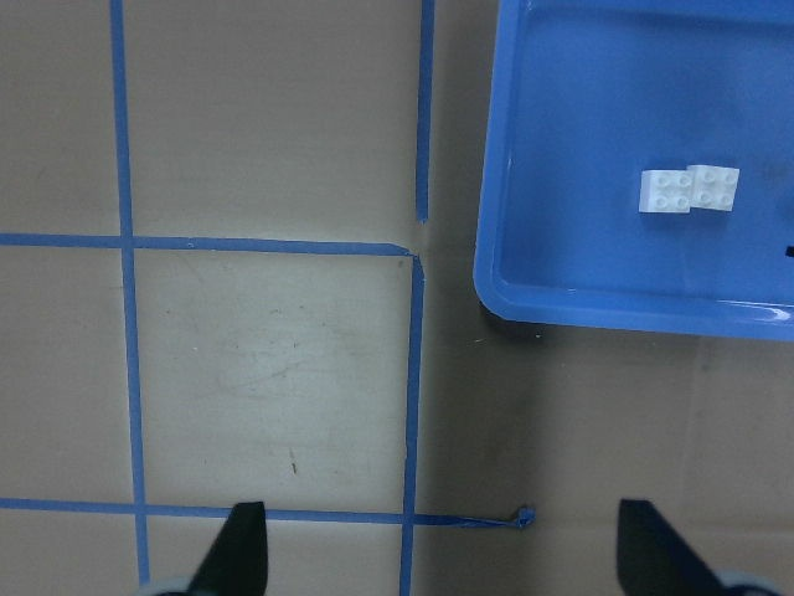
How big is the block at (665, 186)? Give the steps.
True size: about 3.2 cm
Endpoints: (665, 170), (665, 212)
Size in the image = 212 - 170 = 42 px
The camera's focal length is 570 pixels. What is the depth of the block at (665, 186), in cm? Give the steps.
Distance = focal length * true size / size in the image = 570 * 3.2 / 42 = 43.4 cm
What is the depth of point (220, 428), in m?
0.501
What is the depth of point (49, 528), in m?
0.521
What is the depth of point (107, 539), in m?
0.522
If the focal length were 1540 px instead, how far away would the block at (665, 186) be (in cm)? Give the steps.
Distance = focal length * true size / size in the image = 1540 * 3.2 / 42 = 117.3 cm
